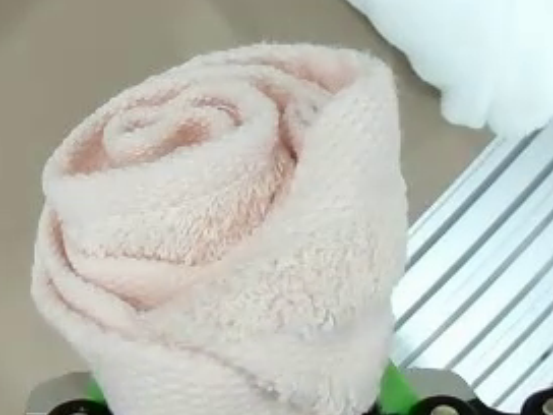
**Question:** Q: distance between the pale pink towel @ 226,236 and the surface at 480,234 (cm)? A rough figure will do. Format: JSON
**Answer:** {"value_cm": 46}

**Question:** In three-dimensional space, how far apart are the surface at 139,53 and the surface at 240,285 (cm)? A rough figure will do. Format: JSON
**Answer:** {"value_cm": 25}

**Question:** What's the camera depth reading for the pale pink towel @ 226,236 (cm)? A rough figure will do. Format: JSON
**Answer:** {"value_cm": 11}

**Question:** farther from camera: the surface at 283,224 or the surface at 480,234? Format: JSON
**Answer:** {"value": "surface at 480,234"}

